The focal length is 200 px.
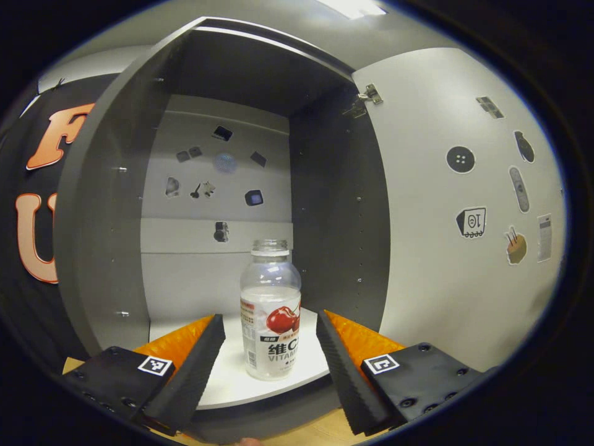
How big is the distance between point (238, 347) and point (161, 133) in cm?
50.5

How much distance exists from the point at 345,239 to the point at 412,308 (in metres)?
0.18

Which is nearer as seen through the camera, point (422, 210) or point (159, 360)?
point (159, 360)

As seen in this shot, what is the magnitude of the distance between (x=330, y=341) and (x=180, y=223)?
0.35 metres

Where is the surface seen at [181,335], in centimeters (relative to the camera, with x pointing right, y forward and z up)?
(-6.9, 8.9, -8.1)

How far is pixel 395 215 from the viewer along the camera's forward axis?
27.4 centimetres

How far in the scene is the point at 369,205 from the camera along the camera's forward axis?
319 millimetres

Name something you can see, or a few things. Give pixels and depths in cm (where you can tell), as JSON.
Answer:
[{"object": "clear bottle", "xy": [270, 310]}, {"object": "grey cabinet", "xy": [109, 217]}, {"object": "white shelf", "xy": [239, 371], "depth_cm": 17.9}]

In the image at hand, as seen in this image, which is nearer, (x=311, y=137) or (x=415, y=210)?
(x=415, y=210)

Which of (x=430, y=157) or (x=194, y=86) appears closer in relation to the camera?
(x=430, y=157)

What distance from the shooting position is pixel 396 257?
26.5cm

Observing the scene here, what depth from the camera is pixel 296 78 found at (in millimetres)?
330

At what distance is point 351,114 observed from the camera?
1.130 feet

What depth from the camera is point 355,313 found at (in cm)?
31.7

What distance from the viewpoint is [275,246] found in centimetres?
18.8

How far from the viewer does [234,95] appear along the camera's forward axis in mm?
396

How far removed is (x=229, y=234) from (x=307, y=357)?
30.2 centimetres

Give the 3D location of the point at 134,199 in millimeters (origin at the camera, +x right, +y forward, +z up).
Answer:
(-246, 226, 44)
